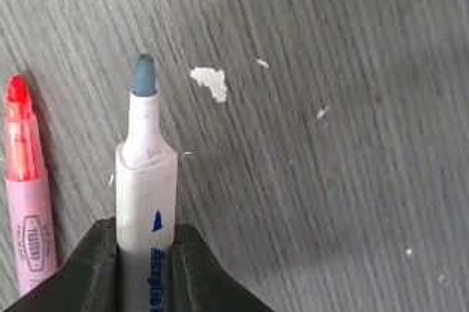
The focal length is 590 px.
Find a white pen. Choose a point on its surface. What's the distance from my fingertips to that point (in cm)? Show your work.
Where the fingertips would meet: at (144, 235), depth ≈ 14.9 cm
White pen: at (147, 161), depth ≈ 11.6 cm
Ahead = object depth − fingertip depth = 11.6 − 14.9 = -3.3 cm
Right of the fingertips ≈ 0.1 cm
Down from the fingertips ≈ -1.8 cm
Straight-line distance = √(ahead² + right² + down²) = √((-3.3)² + 0.1² + (-1.8)²) = 3.8 cm
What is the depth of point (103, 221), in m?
0.144
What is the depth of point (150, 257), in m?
0.124
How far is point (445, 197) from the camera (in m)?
0.143
